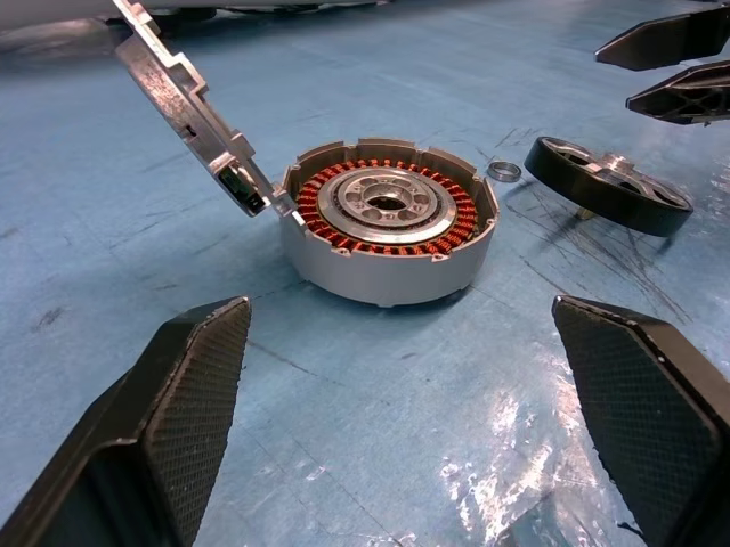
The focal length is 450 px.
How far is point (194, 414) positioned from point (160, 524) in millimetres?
16

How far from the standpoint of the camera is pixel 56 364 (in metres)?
0.151

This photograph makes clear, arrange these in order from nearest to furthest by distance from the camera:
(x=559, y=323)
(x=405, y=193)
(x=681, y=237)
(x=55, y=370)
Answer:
(x=559, y=323) < (x=55, y=370) < (x=405, y=193) < (x=681, y=237)

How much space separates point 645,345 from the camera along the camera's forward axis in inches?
2.81

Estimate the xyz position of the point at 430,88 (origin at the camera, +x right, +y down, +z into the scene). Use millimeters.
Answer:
(55, -164, 386)

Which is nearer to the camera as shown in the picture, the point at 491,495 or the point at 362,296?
the point at 491,495

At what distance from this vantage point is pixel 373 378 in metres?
0.153

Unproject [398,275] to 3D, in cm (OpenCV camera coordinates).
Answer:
(1.1, -0.1, 16.1)

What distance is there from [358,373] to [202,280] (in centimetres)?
7.8

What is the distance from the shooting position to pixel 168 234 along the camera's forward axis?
0.680ft

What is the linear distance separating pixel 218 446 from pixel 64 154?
0.849 ft

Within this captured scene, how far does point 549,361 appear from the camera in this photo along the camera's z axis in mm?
162

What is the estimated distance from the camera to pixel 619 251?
21.8 centimetres

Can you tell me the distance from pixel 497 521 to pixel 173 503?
0.090 meters

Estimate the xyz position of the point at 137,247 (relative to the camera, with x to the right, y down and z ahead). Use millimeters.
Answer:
(-102, -13, 199)

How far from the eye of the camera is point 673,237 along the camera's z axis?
0.753ft

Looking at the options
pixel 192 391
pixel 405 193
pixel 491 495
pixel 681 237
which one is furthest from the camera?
pixel 681 237

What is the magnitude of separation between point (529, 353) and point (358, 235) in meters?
0.077

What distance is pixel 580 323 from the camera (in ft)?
0.306

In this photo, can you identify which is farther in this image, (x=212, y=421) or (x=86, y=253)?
(x=86, y=253)

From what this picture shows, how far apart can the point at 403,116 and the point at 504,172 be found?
0.332 ft

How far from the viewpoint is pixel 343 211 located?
18.0cm

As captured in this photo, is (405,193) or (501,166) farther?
(501,166)
